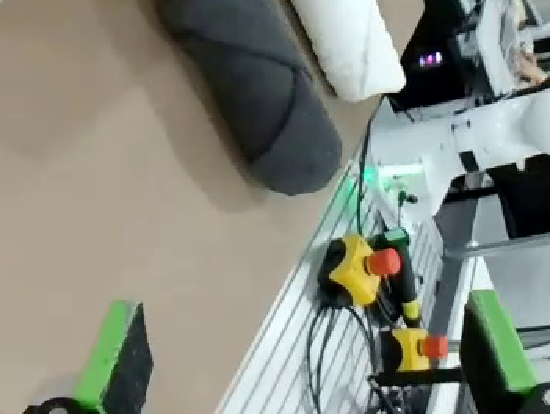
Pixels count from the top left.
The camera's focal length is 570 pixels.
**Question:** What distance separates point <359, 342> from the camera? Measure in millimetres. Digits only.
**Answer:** 879

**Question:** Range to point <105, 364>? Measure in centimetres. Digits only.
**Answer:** 11.5

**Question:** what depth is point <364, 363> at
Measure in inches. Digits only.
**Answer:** 34.9

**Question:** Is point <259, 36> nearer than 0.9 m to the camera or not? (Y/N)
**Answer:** Y

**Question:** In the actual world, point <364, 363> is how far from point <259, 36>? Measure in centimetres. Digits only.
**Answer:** 63.5

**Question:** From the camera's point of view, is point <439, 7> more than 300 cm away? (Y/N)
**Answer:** N

